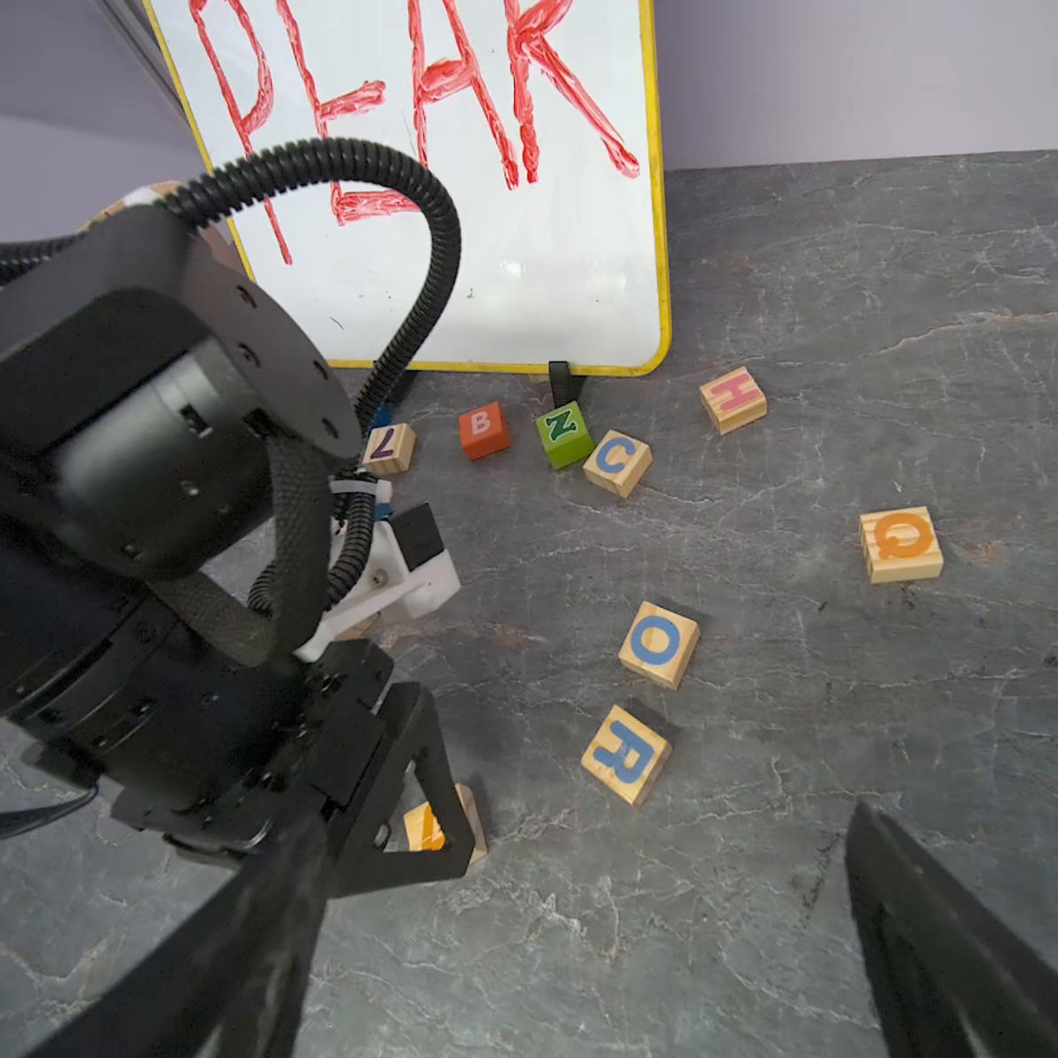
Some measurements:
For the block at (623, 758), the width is 3 cm.
